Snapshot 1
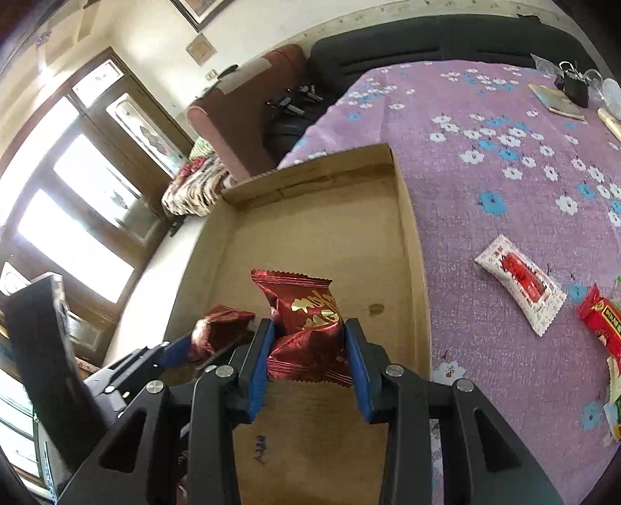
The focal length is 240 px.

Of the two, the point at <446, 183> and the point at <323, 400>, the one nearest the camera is the point at <323, 400>.
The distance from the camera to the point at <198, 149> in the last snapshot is 205.5 centimetres.
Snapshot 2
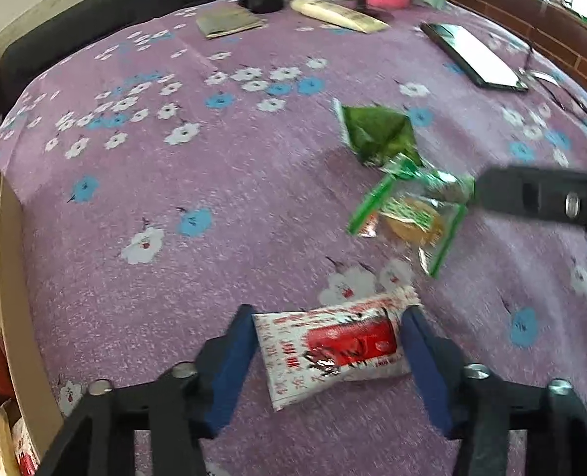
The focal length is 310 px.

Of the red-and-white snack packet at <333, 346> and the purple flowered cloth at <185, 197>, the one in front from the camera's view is the red-and-white snack packet.
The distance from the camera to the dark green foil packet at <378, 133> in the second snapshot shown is 15.5 centimetres.
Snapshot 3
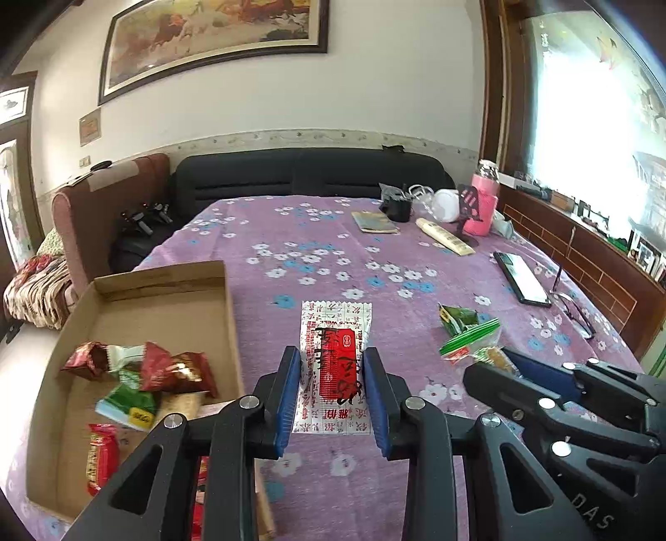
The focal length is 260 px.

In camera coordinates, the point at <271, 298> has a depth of 30.9 centimetres.
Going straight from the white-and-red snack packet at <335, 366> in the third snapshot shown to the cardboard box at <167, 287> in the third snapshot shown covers 27.1 centimetres.
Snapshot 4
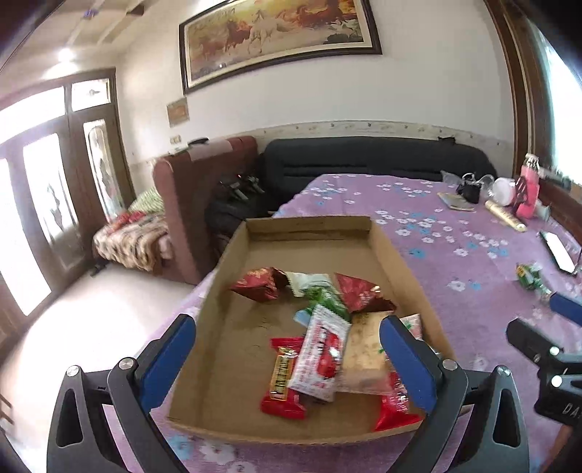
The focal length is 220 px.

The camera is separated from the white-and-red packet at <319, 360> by 14.6 centimetres.
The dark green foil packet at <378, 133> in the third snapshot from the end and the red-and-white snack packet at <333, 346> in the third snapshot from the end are 11.2 centimetres apart.
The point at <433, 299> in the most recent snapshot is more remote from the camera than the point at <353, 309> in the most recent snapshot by 3.9 centimetres.
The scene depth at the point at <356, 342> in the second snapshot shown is 11.7 centimetres.
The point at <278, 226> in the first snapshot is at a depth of 24.4 centimetres.
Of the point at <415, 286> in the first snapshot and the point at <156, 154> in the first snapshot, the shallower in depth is the point at <415, 286> in the first snapshot.
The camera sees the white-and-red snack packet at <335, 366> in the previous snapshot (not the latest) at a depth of 11.8 centimetres.
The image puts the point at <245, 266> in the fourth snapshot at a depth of 30.3 centimetres.
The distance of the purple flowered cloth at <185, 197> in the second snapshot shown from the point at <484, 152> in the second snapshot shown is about 20.0 centimetres.
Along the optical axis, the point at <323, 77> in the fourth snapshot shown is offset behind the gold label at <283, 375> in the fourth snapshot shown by 121.2 centimetres.
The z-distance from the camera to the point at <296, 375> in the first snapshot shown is 10.6 centimetres.
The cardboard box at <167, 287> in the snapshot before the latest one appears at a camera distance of 28.3 centimetres.
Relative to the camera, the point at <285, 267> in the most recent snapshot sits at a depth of 29.6 centimetres.
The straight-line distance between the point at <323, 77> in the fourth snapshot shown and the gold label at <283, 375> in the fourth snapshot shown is 191.9 centimetres.
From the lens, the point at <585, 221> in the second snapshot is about 6.1 centimetres away.
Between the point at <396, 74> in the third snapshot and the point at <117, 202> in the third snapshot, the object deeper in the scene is the point at <396, 74> in the third snapshot.
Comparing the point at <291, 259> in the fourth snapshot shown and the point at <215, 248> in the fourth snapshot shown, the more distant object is the point at <215, 248> in the fourth snapshot shown.
